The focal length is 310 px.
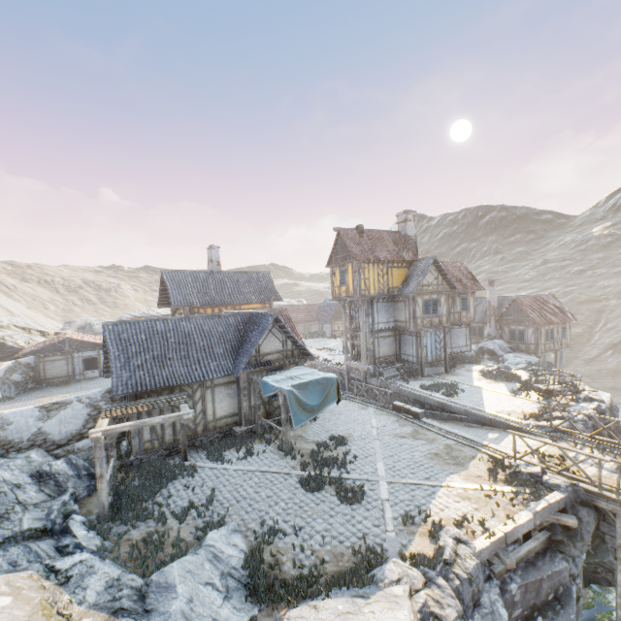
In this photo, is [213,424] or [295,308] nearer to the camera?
[213,424]

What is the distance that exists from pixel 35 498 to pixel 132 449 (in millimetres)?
3810

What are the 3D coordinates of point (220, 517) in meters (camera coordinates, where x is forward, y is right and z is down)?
(10.06, -2.91, 6.71)

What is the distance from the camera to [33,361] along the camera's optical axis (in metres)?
29.4

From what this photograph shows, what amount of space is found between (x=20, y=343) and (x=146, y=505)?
39.9 m

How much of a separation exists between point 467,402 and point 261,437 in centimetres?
1296

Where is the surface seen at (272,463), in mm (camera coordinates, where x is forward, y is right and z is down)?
(13492, -1665, 6641)

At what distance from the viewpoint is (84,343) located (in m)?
31.8

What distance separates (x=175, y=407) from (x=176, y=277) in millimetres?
14849

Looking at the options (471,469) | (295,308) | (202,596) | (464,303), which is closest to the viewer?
(202,596)

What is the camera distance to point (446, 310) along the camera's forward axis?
88.4 ft

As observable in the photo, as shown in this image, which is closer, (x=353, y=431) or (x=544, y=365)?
(x=353, y=431)

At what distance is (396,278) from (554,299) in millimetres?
22938

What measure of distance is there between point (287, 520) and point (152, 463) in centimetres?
717

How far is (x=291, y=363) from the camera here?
720 inches

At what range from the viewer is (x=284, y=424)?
46.4ft

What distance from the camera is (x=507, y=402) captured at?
1920cm

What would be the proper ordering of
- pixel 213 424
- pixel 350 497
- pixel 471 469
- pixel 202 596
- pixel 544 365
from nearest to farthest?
pixel 202 596, pixel 350 497, pixel 471 469, pixel 213 424, pixel 544 365

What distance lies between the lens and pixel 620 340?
49344 mm

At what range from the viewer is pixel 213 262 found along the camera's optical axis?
28.4 meters

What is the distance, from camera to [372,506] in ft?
34.2

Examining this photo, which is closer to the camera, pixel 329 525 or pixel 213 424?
pixel 329 525

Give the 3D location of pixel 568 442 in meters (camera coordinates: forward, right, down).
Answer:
(13.67, 11.34, 5.83)
